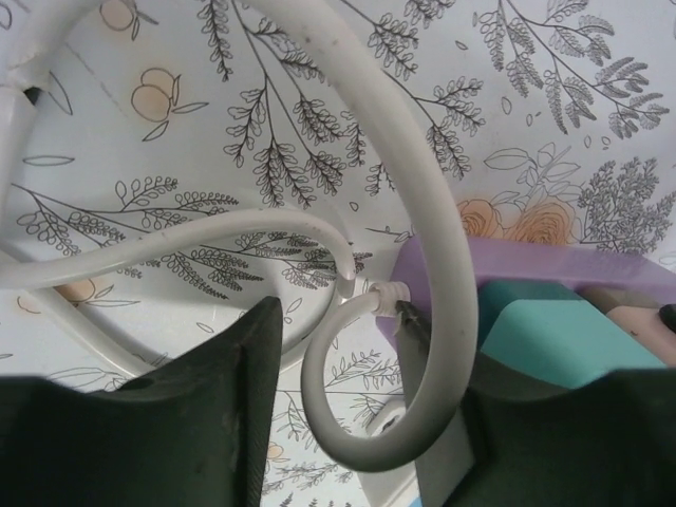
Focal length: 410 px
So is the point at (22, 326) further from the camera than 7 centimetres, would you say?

yes

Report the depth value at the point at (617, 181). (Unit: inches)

7.3 inches

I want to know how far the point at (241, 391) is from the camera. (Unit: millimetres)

91 millimetres

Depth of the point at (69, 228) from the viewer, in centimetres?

11.4 centimetres

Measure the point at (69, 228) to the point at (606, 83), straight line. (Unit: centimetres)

19.1 centimetres

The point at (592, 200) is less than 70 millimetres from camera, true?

no

